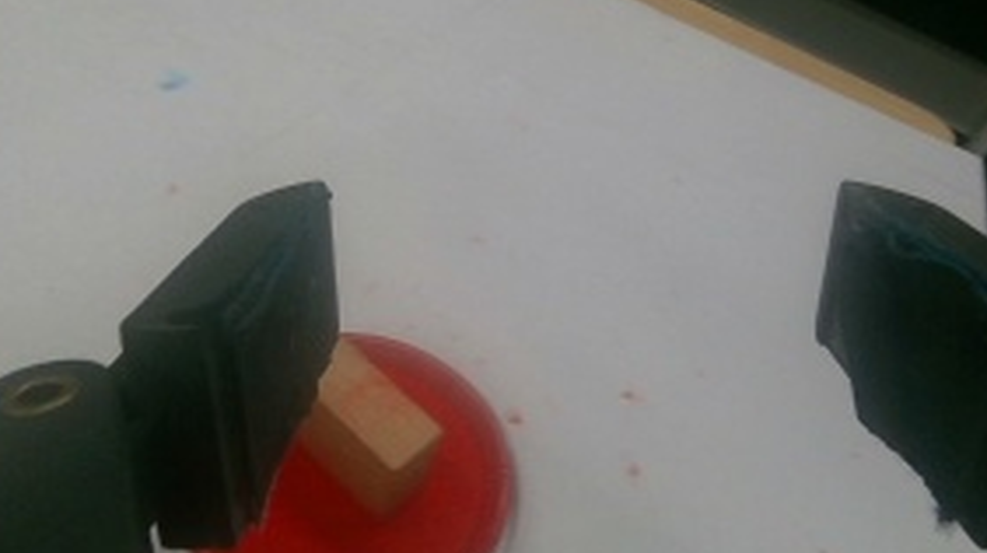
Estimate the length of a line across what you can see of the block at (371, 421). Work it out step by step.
Real size: about 2.4 cm
Endpoints: (326, 470), (401, 391)
Size in the image = sqrt((401 - 326)^2 + (470 - 391)^2) = 109 px
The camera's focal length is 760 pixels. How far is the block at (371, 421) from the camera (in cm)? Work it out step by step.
Depth = focal length * real size / size in the image = 760 * 2.4 / 109 = 16.7 cm
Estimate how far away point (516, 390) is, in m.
0.224
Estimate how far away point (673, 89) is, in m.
0.401
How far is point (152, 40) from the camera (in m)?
0.300
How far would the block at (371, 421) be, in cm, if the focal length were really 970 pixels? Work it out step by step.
Depth = focal length * real size / size in the image = 970 * 2.4 / 109 = 21.4 cm
